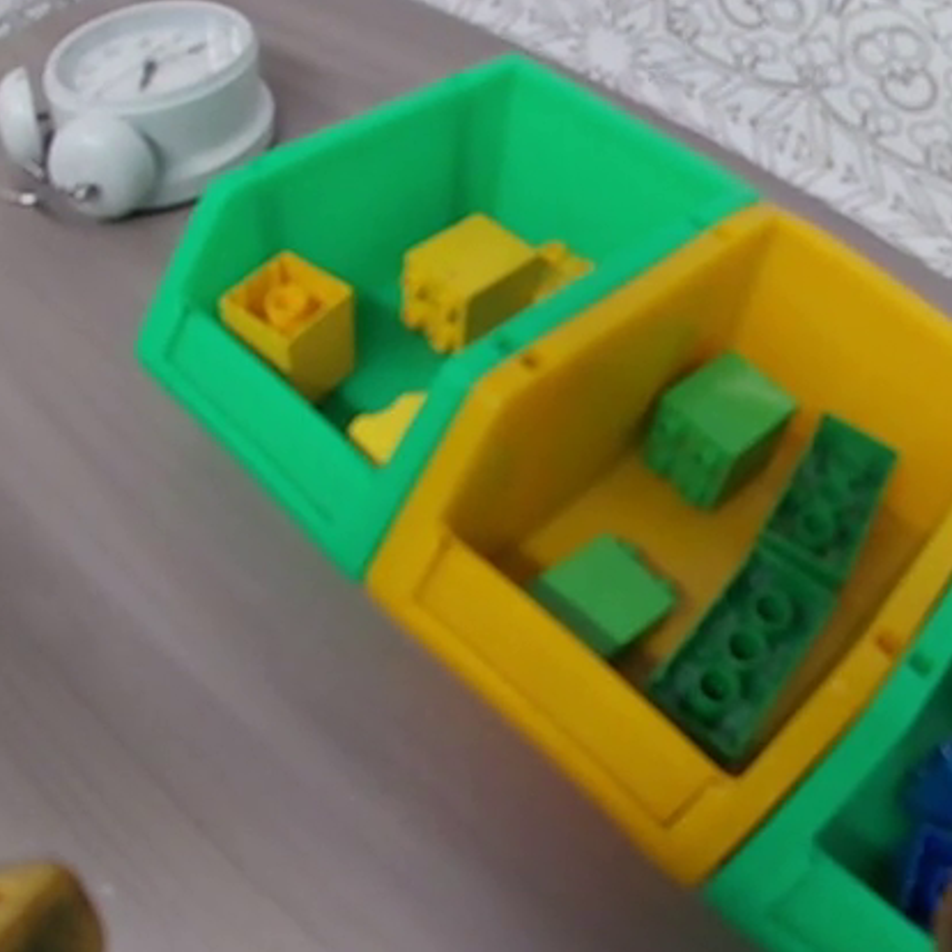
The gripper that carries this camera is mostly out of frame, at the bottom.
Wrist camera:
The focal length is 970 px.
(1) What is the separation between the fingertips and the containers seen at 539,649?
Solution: Estimated at 14.9 centimetres.
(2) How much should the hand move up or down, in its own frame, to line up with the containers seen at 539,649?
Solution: It's 6.7 centimetres down.
